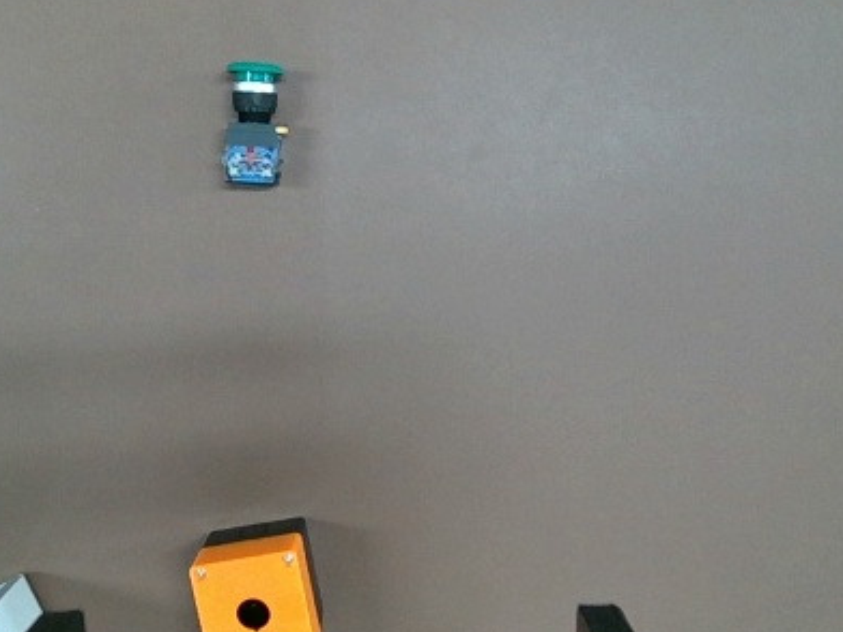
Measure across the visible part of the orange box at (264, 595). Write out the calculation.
Actual size ≈ 7.9 cm
Opposite edges: (197, 607), (316, 587)
Size in pixels = √((316 - 197)² + (607 - 587)²) = 121 px
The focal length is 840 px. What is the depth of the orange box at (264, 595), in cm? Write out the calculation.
Distance = focal length × actual size / size in pixels = 840 × 7.9 / 121 = 54.8 cm
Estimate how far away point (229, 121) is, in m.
0.568
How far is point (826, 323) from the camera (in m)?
0.586
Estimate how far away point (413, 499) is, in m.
0.604
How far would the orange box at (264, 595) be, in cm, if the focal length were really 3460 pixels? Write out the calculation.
Distance = focal length × actual size / size in pixels = 3460 × 7.9 / 121 = 225.9 cm
